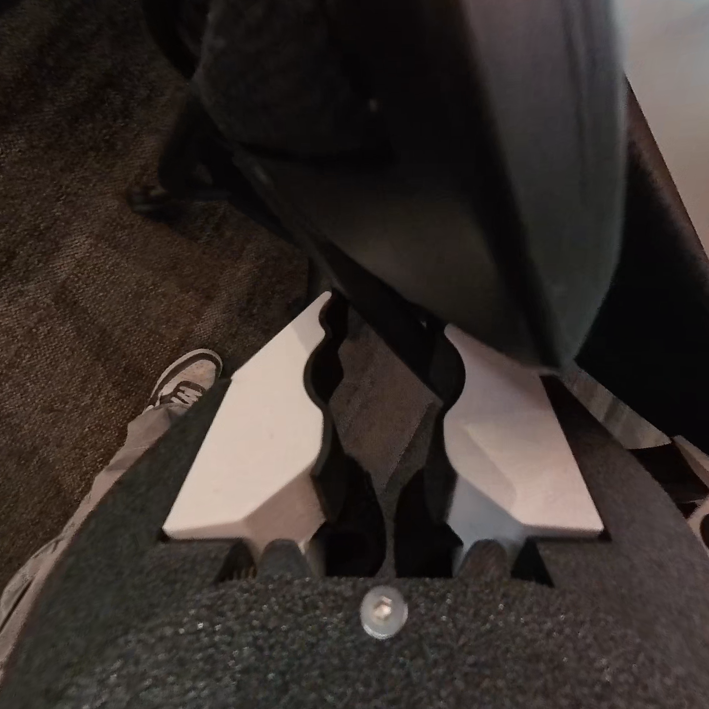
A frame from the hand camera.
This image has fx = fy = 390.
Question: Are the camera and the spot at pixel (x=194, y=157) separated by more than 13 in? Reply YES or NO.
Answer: YES

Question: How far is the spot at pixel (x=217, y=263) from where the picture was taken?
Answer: ~93.6 cm

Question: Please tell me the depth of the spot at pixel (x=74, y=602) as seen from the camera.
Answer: ~5.9 cm

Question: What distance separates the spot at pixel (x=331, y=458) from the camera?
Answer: ~7.8 cm

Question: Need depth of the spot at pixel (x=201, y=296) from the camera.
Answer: ~93.8 cm

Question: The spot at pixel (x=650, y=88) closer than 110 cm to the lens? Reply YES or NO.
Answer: YES

